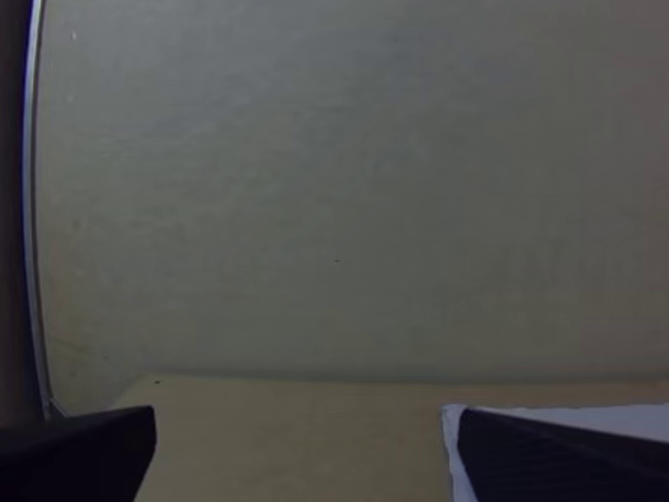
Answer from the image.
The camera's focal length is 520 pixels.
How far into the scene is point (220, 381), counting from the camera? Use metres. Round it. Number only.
0.55
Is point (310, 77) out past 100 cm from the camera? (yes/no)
No
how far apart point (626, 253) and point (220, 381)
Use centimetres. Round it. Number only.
49
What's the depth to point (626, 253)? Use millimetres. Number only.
554
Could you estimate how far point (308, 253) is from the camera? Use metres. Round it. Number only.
0.57
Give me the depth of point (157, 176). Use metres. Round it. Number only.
0.57
